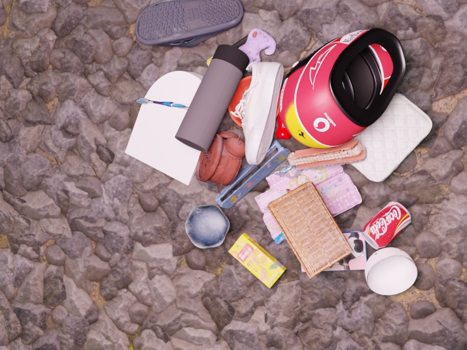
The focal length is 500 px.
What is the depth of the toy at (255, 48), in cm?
122.0
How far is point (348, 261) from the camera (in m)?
1.163
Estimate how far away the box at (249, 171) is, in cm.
120.7
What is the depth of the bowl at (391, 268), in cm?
112.9
